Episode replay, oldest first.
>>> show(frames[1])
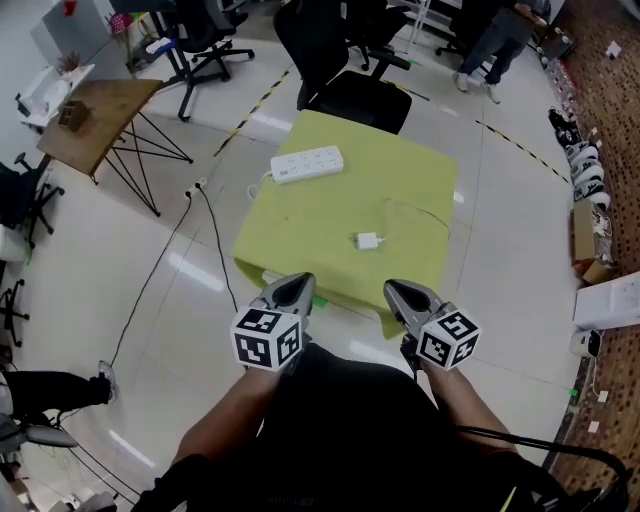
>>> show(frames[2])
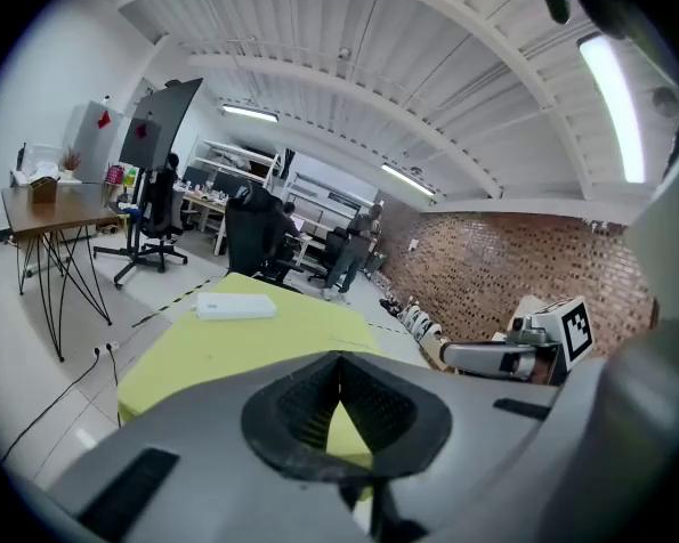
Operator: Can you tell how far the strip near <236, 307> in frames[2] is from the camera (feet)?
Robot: Estimated at 1.4 feet.
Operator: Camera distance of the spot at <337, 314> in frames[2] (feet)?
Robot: Estimated at 2.3 feet.
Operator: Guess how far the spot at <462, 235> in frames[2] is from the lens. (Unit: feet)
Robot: I'd estimate 9.1 feet.
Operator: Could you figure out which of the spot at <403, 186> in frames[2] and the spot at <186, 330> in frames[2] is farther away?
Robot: The spot at <403, 186> in frames[2] is more distant.
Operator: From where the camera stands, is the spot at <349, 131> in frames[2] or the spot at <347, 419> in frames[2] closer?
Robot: Pretty sure it's the spot at <347, 419> in frames[2].
